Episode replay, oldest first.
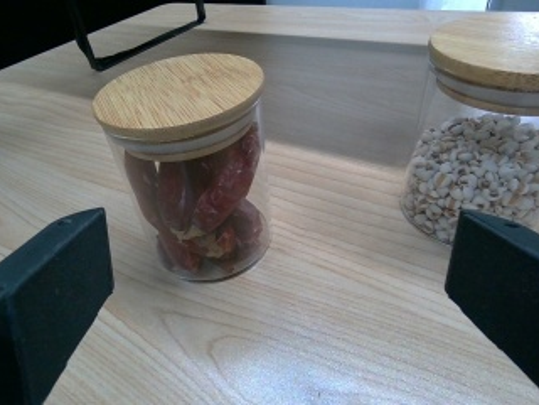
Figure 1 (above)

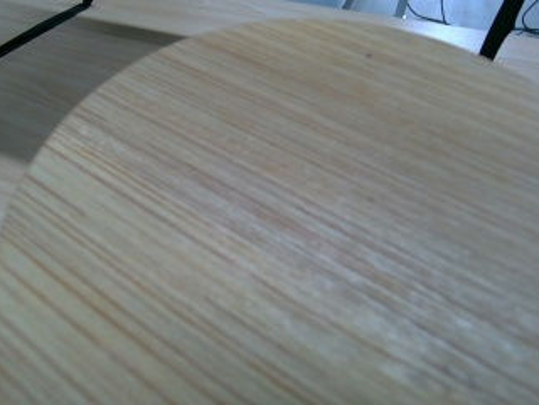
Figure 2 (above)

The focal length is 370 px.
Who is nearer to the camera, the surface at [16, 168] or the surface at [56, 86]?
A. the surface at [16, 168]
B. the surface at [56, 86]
A. the surface at [16, 168]

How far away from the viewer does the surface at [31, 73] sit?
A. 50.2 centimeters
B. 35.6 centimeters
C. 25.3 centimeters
B. 35.6 centimeters

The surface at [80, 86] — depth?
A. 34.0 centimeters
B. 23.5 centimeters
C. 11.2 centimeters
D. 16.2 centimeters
A. 34.0 centimeters

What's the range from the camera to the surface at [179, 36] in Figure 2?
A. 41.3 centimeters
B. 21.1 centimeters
A. 41.3 centimeters

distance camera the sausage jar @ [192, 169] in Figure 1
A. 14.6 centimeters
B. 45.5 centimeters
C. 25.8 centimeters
A. 14.6 centimeters

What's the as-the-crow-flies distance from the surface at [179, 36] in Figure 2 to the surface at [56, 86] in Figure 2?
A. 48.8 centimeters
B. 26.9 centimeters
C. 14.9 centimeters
C. 14.9 centimeters

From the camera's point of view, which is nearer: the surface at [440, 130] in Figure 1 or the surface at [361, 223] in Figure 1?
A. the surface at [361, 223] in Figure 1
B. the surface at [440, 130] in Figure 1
B. the surface at [440, 130] in Figure 1

